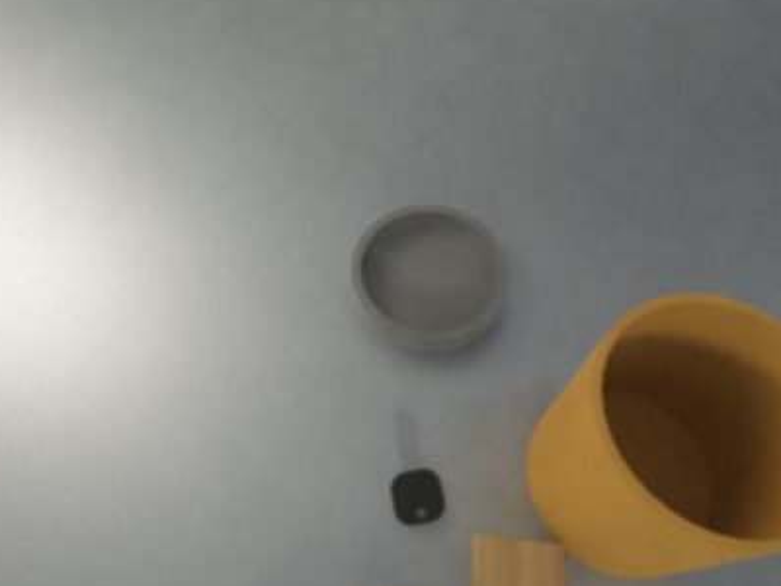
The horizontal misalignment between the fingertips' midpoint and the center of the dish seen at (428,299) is 14.7 cm.
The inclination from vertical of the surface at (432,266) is 90 deg.
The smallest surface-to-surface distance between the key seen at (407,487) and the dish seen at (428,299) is 2.8 cm.
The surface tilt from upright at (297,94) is 90 deg.
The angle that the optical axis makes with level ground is 62 deg.
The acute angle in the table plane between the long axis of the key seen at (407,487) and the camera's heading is 14 deg.
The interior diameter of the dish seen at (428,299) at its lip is 6.5 cm.
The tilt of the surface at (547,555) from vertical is 90 deg.
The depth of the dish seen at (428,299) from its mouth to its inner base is 1.1 cm.
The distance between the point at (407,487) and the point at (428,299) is 8.7 cm.
